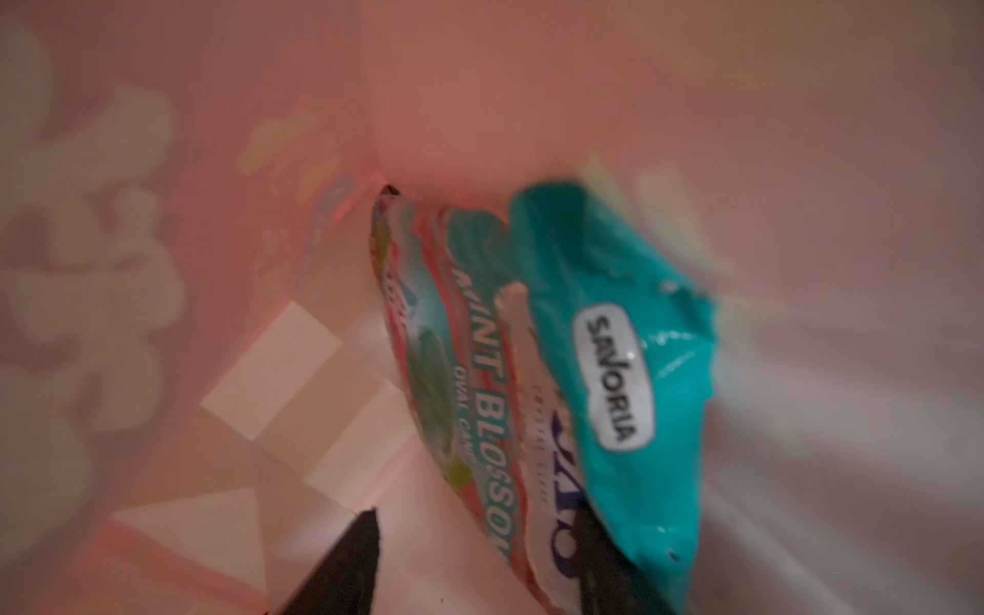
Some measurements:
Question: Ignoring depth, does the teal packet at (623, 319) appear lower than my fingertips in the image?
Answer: no

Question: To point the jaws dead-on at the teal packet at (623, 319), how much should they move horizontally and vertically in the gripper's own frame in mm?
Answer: 26 right and 60 up

